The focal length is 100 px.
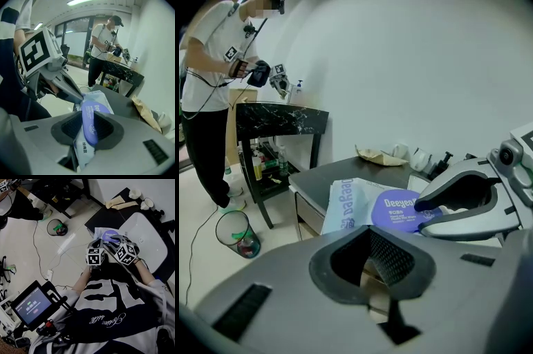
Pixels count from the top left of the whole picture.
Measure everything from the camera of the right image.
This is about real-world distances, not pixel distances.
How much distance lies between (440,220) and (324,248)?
0.337ft

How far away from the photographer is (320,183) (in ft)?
0.560

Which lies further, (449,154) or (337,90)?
(337,90)

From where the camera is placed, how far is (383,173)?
0.284m

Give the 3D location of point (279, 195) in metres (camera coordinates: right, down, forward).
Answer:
(-0.809, 0.201, 0.980)

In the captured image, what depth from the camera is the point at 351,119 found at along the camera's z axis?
21.56 inches

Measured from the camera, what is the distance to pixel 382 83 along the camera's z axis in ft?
1.307

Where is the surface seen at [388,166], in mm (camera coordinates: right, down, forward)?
(109, -34, 341)

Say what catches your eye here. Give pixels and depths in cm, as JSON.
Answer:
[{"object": "black table", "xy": [282, 113], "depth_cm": 38.4}, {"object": "pack", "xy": [347, 205], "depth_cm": 11.4}, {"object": "lid", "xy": [394, 207], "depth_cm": 12.5}]

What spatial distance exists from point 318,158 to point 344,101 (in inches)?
17.58

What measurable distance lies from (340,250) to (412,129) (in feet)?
1.678

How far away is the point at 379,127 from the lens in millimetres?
485

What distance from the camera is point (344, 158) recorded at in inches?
26.11

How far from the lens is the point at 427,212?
0.393 ft

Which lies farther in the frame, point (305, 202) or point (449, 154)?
point (449, 154)

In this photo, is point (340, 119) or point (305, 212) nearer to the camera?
point (305, 212)

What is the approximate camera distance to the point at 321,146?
0.736 m

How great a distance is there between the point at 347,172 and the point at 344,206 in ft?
0.393
